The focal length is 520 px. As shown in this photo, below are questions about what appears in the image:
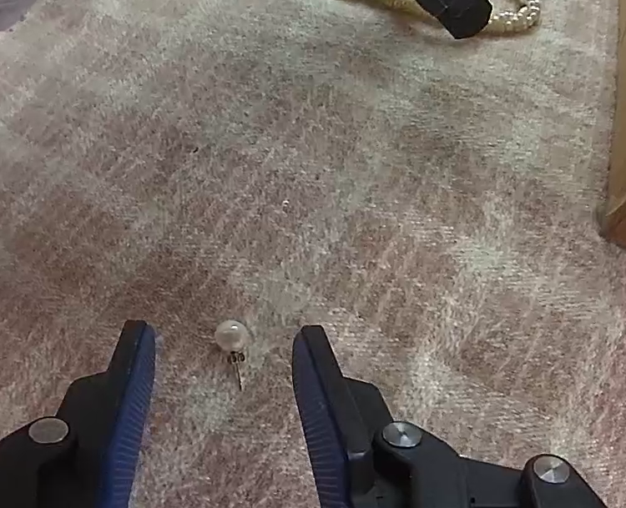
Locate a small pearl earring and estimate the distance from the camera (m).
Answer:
(234,340), 0.140 m

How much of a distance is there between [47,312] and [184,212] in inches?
2.13

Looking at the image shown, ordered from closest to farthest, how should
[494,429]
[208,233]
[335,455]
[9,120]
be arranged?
[335,455], [494,429], [208,233], [9,120]

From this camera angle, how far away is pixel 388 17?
0.198 metres

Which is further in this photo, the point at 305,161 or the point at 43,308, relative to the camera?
the point at 305,161

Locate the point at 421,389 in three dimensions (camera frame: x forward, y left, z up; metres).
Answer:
(0.137, -0.031, -0.037)

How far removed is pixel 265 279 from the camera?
0.150 m

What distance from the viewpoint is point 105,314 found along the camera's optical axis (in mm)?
143

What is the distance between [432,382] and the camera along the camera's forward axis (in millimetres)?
138

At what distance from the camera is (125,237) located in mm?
155

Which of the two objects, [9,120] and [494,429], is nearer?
[494,429]

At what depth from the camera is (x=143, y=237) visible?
0.509 ft

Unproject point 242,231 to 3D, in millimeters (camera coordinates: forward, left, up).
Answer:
(156, 21, 7)

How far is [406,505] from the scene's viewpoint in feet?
0.215

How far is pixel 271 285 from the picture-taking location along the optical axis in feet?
0.489

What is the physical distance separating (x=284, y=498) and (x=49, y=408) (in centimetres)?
7.1

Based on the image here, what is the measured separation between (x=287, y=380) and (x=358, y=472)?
67 mm

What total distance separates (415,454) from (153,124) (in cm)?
14.5
